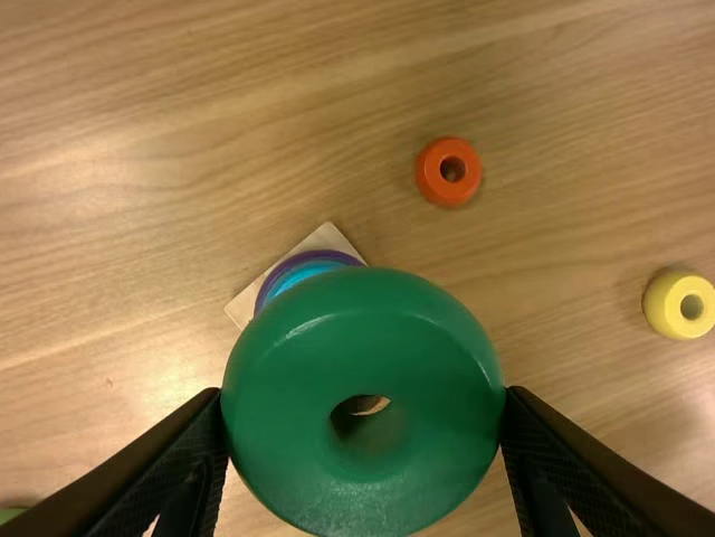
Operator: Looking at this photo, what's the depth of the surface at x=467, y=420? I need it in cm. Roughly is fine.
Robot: 8
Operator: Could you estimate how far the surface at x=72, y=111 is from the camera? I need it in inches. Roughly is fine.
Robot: 10
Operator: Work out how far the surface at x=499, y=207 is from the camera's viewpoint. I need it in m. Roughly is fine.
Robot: 0.30
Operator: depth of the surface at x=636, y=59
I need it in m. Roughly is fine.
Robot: 0.32
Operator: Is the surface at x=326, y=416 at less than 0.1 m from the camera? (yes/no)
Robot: Yes.
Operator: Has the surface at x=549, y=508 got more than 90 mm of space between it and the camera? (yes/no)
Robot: No.
